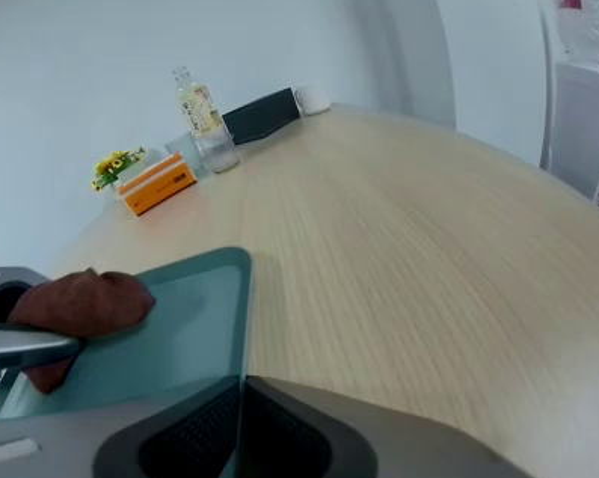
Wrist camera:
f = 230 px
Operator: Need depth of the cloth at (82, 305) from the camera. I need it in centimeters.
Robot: 10.5 cm from the camera.
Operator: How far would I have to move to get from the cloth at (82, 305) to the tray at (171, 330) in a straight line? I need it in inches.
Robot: roughly 2.6 in
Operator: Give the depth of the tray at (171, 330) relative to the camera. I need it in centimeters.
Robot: Somewhere near 13.4 cm.
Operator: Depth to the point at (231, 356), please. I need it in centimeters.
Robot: Looks like 12.0 cm.
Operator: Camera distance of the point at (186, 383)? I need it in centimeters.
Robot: That's 10.8 cm.
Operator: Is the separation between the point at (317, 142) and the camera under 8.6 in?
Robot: No
